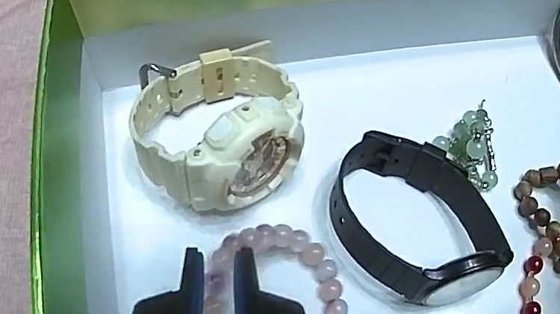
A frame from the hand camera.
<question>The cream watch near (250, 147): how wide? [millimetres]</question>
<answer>I'd put it at 58 millimetres.</answer>
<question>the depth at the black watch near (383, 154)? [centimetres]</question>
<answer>I'd estimate 17 centimetres.</answer>
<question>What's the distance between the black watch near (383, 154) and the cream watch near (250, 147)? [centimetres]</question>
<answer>Approximately 6 centimetres.</answer>
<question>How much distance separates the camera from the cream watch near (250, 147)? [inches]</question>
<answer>The camera is 6 inches from the cream watch near (250, 147).</answer>
